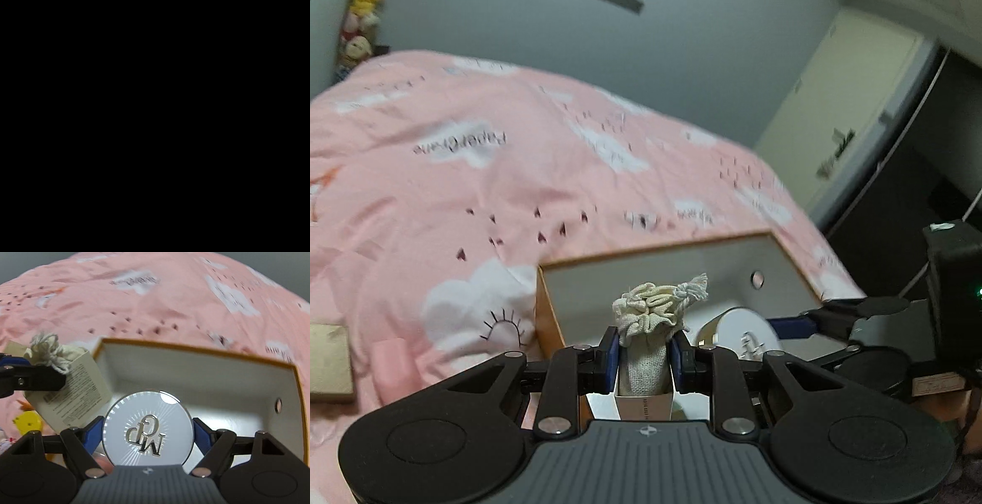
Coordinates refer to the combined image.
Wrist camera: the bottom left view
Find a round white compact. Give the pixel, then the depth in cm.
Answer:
(148,430), 12.8 cm

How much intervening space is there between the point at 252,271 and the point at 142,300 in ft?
2.664

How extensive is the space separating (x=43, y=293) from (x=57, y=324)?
237 millimetres

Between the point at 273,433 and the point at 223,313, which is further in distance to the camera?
the point at 223,313

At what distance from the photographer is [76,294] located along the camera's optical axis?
1.532 ft

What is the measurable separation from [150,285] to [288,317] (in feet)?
2.003

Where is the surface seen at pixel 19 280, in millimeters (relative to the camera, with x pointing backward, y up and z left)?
(-502, 394, 542)

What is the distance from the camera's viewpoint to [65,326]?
14.01 inches

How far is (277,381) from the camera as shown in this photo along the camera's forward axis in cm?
24.0

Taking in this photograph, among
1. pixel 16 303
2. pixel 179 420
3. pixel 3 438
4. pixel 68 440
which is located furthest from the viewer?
pixel 16 303

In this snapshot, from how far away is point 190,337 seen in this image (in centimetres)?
35.6

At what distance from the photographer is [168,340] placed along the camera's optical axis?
14.00 inches

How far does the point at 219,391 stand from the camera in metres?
0.302

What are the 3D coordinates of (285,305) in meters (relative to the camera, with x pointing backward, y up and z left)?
(-0.673, 0.355, -0.643)

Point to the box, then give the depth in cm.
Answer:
(199, 351), 23.9 cm

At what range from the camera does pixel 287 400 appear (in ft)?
0.710

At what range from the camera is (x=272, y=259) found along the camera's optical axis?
50.04 inches

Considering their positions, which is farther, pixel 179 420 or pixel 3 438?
pixel 3 438

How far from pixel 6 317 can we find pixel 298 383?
65.6 centimetres
